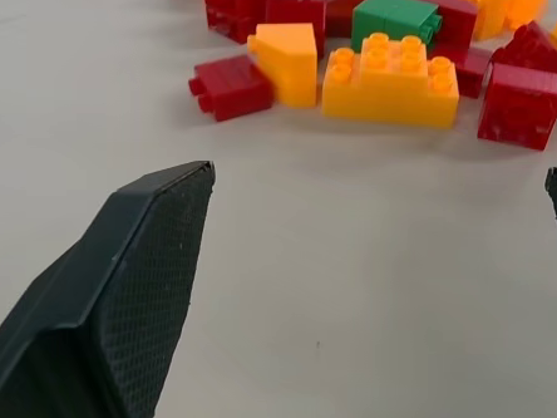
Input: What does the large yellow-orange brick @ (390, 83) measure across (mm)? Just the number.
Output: 39
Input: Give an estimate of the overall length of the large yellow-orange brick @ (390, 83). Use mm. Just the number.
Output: 60
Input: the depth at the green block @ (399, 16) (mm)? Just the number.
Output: 248
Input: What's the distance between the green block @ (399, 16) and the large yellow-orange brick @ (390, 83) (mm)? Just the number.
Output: 48
